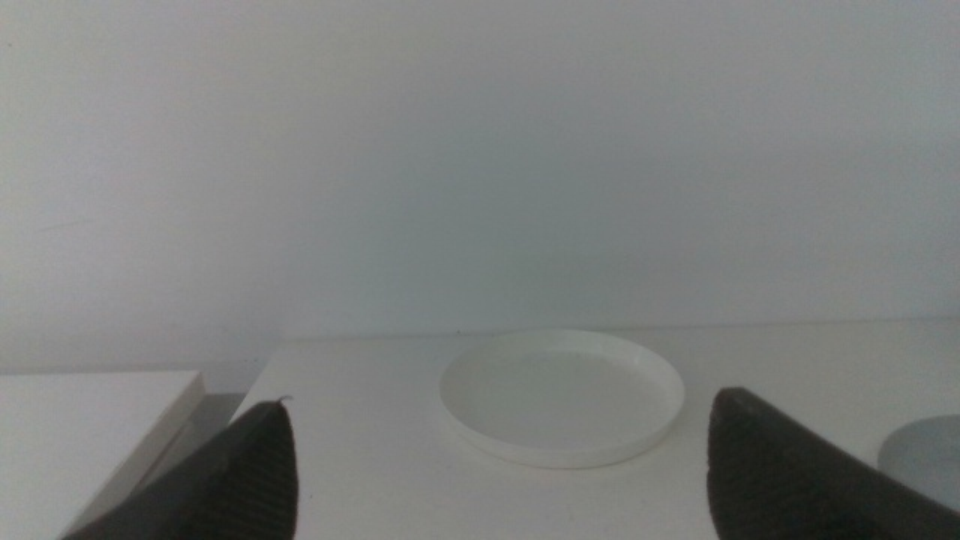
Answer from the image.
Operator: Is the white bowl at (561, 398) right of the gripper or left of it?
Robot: Right
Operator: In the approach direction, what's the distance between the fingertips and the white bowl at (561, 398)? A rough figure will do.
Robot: Approx. 36 cm
